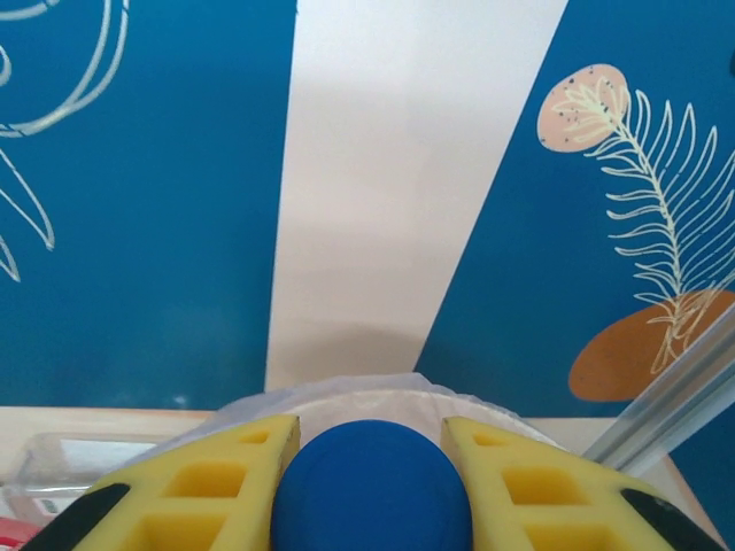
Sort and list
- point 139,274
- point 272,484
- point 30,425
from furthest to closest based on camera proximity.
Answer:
point 30,425 > point 139,274 > point 272,484

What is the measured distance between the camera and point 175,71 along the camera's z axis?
8.35 inches

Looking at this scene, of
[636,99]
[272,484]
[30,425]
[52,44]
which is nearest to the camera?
[272,484]

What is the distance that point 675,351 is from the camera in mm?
411

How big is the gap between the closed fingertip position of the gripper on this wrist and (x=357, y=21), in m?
0.187

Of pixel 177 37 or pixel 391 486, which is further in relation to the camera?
pixel 177 37

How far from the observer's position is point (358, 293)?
0.321 metres

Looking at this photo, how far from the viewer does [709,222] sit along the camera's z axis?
308 millimetres

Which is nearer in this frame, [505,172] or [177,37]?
[177,37]

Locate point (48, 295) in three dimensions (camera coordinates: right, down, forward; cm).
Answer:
(-21.0, 1.3, 29.6)

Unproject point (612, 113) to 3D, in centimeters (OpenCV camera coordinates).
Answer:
(13.7, -9.0, 24.7)

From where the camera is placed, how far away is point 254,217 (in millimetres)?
270

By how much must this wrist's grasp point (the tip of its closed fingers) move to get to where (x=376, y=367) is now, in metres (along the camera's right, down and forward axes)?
(0.008, 0.044, 0.288)

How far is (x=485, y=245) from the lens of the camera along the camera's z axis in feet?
0.992

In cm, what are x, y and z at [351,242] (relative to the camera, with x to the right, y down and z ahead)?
(-0.8, -2.1, 29.0)

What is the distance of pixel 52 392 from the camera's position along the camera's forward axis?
14.29 inches

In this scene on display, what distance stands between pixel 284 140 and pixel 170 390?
0.249 m

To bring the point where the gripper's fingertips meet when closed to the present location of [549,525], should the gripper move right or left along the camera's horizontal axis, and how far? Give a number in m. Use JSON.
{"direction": "right", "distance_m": 0.022}

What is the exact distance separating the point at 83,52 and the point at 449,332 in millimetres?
290

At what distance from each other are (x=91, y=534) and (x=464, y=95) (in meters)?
0.234

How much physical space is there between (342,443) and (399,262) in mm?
236

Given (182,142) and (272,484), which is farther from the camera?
(182,142)

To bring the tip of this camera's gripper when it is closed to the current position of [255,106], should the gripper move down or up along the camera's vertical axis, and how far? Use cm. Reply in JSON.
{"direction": "up", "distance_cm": 11.9}

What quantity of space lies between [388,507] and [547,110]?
0.773 ft

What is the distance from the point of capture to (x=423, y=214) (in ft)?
0.919

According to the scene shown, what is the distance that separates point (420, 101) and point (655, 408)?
41.0 centimetres

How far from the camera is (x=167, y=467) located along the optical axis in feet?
0.226
